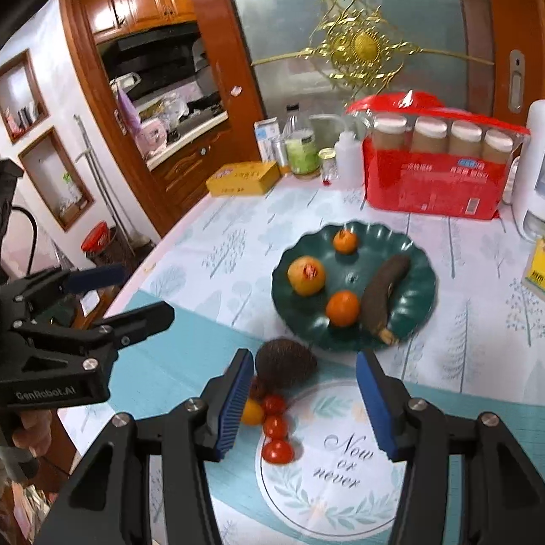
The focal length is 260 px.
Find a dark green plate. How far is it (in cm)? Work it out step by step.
Pixel: (349, 272)
Edge pixels: (272, 286), (436, 286)
Span in the image = 436 - 272 = 164 px
True span: about 23.9 cm
Distance from the camera = focal length * true span / span in the image = 260 * 23.9 / 164 = 37.9 cm
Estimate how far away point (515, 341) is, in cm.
27.1
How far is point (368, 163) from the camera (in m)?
0.408
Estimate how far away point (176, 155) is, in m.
1.218
